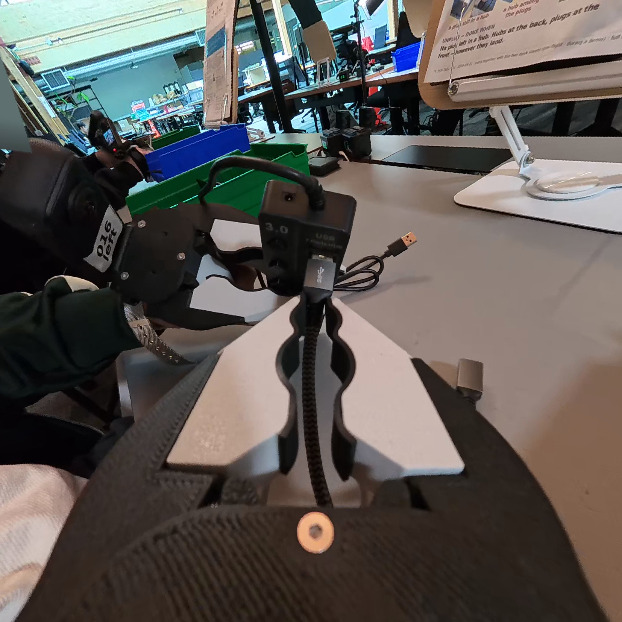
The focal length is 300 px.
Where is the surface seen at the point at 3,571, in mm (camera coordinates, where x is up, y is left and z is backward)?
(-173, 204, -197)

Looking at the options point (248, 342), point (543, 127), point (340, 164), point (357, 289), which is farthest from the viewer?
point (543, 127)

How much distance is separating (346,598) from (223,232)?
218 millimetres

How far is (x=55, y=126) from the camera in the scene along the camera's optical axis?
507.3 cm

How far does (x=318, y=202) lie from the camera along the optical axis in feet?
0.458

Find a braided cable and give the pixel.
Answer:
(309, 392)

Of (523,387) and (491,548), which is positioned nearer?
(491,548)

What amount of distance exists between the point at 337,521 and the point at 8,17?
309.37 inches

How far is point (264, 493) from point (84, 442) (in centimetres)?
33.4

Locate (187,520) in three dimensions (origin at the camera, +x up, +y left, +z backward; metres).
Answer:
(-0.036, 0.021, -0.050)

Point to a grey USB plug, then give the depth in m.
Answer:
[319, 274], 0.151 m

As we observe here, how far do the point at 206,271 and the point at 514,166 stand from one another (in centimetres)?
50.0

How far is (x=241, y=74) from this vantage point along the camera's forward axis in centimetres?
518.5

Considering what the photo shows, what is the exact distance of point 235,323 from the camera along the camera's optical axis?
0.209 m

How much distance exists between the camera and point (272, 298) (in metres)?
0.207

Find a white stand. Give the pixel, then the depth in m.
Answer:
(566,200), 0.365 m

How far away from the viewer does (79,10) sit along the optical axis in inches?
196.23

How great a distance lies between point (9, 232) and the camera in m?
0.838

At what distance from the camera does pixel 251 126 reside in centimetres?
502.2

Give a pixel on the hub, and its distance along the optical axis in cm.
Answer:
[308,228], 14.5 cm

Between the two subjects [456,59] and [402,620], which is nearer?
[402,620]

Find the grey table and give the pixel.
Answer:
(503,313)
